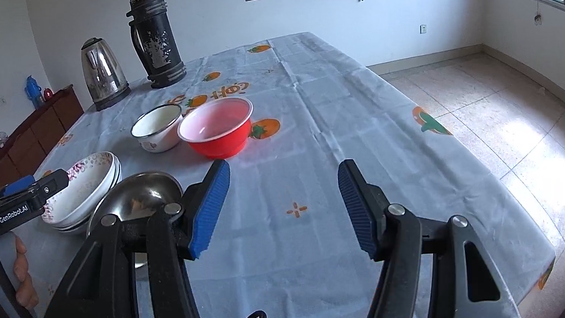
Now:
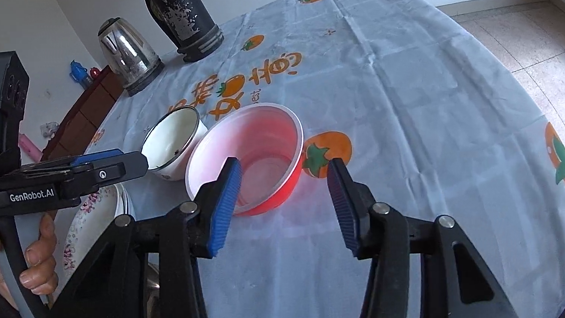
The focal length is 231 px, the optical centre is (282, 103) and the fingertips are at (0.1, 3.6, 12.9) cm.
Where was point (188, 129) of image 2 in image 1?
[171, 116]
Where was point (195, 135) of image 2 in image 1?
[178, 119]
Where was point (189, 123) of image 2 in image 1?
[169, 116]
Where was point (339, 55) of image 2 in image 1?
[274, 83]
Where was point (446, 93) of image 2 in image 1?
[341, 98]
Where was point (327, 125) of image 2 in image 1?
[264, 116]
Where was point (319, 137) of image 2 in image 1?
[259, 122]
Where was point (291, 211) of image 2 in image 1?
[244, 155]
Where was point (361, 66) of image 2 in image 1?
[288, 88]
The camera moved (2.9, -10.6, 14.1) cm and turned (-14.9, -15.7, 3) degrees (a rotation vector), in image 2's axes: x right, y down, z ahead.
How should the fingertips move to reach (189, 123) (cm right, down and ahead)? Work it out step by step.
Same point in image 1: (169, 116)
Lens distortion: small
With the camera's turn undone = (169, 116) rotated by (14.9, 15.7, -3) degrees = (238, 60)
Shift in y = 60 - 123 = -63 px
Pixels from centre = 60 - 103 = -43 px
Depth = (focal length * move down - pixels from centre * move ahead) / shift = (231 * (-10.6) - (-43) * 14.1) / (-63) = (-2448.6 - (-606.3)) / (-63) = -1842.3 / (-63) = 29.2 cm
Right of the camera ~ -12.5 cm
Down from the camera ~ 2.6 cm
From the fingertips = (right, down, depth) - fingertips = (-12.5, 2.6, 29.2) - (0.1, 3.6, 12.9) = (-12.6, -1.0, 16.3) cm
Between the fingers? no
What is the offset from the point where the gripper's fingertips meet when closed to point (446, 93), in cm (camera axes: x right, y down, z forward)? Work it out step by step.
Same point in image 1: (341, 98)
Lens distortion: significant, but it mostly cancels in the depth
With the camera's turn undone = (341, 98) rotated by (14.9, 15.7, -3) degrees = (418, 26)
Shift in y = 26 - 93 = -67 px
Pixels from centre = 26 - 103 = -77 px
Depth = (focal length * move down - pixels from centre * move ahead) / shift = (231 * (-10.6) - (-77) * 14.1) / (-67) = (-2448.6 - (-1085.7)) / (-67) = -1362.9 / (-67) = 20.3 cm
Right of the camera ~ 17.7 cm
Down from the camera ~ -1.1 cm
From the fingertips = (right, down, depth) - fingertips = (17.7, -1.1, 20.3) - (0.1, 3.6, 12.9) = (17.6, -4.7, 7.4) cm
Between the fingers? no
